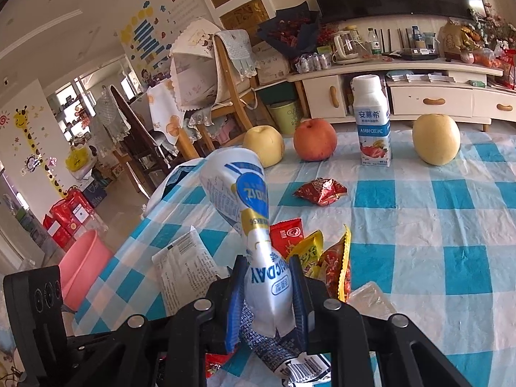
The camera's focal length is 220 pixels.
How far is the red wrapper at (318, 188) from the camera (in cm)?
28.8
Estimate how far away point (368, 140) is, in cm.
29.5
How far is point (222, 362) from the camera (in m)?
0.168
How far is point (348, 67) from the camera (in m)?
1.079
